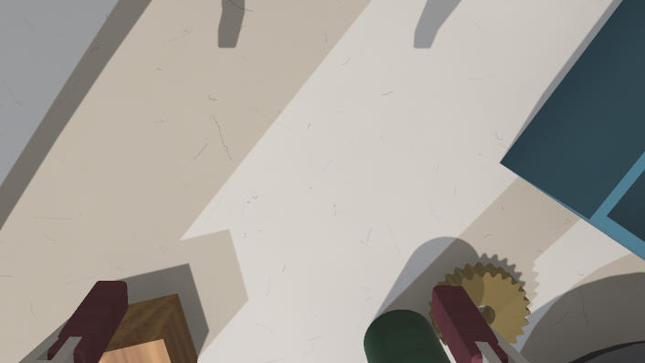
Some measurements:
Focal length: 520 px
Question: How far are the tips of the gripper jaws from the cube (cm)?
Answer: 11.0

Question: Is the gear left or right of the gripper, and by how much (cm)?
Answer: right by 9.2

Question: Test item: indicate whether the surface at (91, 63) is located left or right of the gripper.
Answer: left

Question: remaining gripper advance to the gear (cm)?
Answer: 10.2

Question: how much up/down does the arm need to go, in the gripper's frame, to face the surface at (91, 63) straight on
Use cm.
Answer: up by 4.4

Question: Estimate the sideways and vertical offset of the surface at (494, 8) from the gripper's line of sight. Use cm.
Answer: right by 8.5, up by 6.5

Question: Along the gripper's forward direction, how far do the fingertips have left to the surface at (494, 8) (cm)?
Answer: 11.0

